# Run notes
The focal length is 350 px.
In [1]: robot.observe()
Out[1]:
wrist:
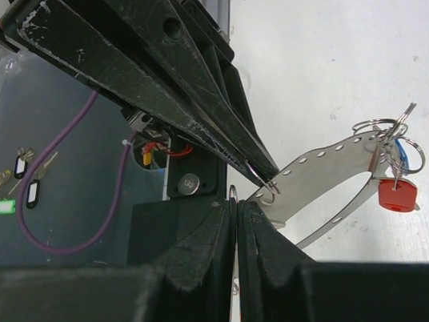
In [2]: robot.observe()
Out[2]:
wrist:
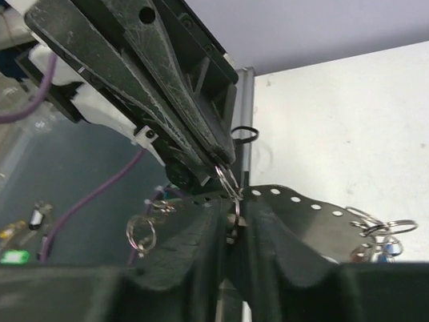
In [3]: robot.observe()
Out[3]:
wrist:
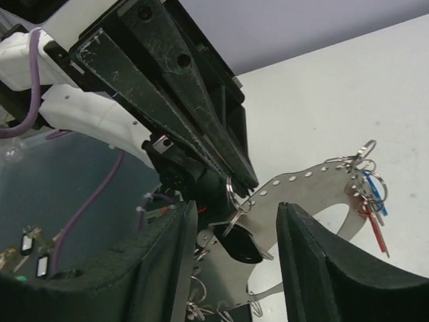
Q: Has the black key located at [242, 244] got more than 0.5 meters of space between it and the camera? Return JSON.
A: {"result": false}
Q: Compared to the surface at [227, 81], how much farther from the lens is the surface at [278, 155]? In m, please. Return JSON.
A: {"result_m": 0.317}
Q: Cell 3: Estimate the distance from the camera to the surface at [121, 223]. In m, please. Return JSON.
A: {"result_m": 0.582}
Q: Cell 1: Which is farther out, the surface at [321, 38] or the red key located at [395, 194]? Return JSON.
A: {"result": "surface at [321, 38]"}
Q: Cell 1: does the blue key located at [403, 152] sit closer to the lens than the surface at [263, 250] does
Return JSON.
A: {"result": false}
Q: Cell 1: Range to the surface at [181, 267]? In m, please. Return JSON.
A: {"result_m": 0.078}
